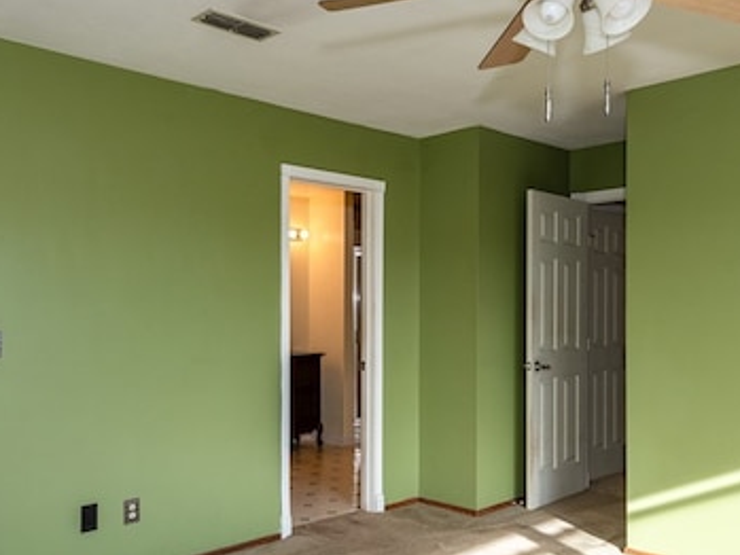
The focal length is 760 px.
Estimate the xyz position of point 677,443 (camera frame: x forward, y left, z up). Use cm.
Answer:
(379, -151, -83)

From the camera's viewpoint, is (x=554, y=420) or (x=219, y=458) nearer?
(x=219, y=458)

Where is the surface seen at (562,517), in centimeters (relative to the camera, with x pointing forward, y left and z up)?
(455, -116, -145)

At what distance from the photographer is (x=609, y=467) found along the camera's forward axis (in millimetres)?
5664

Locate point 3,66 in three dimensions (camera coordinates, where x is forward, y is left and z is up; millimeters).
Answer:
(3148, 1533, 877)

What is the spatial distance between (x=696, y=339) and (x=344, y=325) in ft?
12.1

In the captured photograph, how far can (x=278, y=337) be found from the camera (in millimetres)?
4152

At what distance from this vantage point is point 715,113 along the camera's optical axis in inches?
147

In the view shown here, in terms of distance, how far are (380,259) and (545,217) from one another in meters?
1.06

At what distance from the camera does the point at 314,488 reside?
5.24 m

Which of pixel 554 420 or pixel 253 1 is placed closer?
pixel 253 1

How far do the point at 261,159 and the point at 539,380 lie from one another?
2171 millimetres

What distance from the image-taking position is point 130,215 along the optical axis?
3519 mm

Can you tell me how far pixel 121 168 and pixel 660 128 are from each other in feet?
8.65

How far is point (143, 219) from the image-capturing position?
3.57 m

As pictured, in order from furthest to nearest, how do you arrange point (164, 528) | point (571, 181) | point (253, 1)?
point (571, 181), point (164, 528), point (253, 1)

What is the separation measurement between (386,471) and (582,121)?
2.43m

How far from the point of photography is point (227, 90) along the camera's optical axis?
3899mm

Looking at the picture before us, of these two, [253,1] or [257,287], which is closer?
[253,1]

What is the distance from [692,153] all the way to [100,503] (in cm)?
326

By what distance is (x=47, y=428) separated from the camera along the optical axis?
10.4 ft

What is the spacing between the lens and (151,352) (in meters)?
3.57

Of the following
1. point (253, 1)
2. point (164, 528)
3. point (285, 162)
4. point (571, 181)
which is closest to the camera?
point (253, 1)
